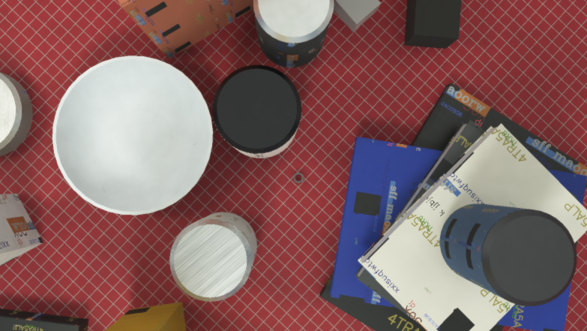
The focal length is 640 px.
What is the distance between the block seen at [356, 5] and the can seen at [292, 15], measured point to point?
11.5 centimetres.
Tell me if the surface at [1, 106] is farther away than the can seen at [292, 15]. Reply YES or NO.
YES.
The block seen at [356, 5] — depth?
60.8 centimetres.
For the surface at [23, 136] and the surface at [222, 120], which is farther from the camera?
The surface at [23, 136].
